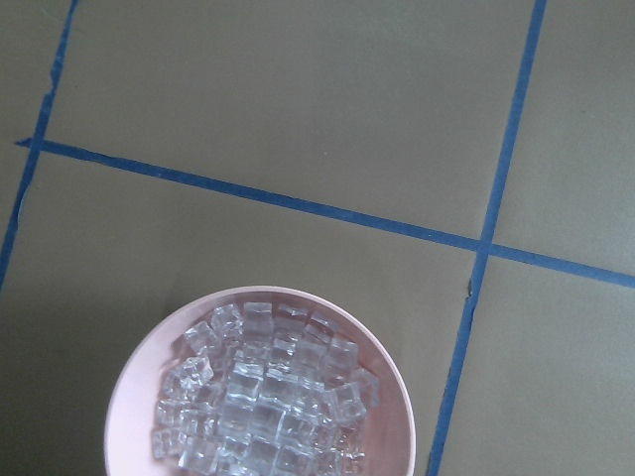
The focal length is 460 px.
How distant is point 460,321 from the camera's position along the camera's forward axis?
394 millimetres

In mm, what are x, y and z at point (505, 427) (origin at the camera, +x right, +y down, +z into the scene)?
(159, 163, 390)

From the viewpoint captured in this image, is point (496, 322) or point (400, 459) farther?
point (496, 322)

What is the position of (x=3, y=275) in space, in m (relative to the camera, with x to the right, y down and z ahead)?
(-0.277, 0.034, 0.402)

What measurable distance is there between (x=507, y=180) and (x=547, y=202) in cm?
3.9

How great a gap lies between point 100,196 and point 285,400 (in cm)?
23.8

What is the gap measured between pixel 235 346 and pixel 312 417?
7.7cm

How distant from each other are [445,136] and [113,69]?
0.986ft

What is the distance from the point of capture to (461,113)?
401 millimetres

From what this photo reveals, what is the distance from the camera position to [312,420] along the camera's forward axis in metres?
0.339

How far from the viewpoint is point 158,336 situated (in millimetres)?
311

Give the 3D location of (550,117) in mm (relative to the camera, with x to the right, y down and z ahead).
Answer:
(202, -104, 399)

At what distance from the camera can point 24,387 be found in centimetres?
39.7

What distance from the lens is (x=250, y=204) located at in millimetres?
401

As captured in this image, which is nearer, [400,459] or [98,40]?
[400,459]

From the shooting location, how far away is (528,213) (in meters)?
0.397

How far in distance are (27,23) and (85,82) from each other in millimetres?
79

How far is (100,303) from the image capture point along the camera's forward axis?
0.399 m

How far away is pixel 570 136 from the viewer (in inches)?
15.68

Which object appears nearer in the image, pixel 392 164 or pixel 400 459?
pixel 400 459

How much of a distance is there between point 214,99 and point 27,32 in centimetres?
18.3
